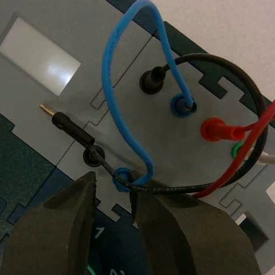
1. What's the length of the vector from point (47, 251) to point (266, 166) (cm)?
About 14.1 centimetres.
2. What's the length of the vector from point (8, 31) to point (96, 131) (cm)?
About 8.5 centimetres.
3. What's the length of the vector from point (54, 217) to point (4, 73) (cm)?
About 11.3 centimetres.
